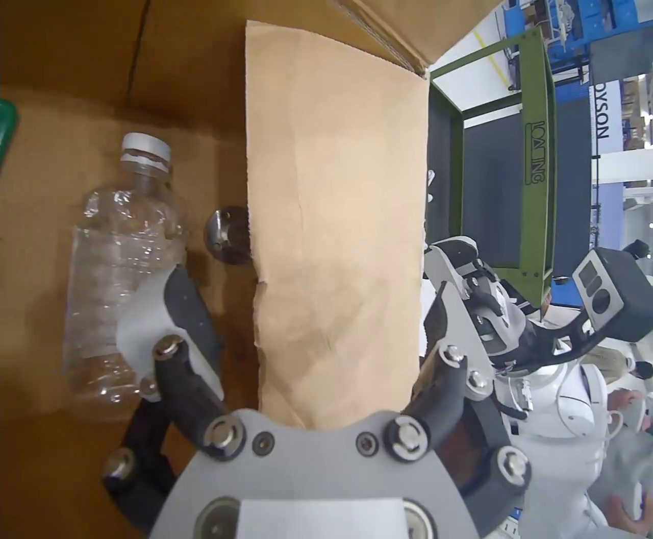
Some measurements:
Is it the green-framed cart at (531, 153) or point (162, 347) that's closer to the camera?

point (162, 347)

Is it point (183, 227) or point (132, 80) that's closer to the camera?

point (132, 80)

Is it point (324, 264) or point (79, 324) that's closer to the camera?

point (324, 264)

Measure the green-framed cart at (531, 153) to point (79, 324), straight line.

90.5 cm

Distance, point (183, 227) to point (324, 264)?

14.6 cm

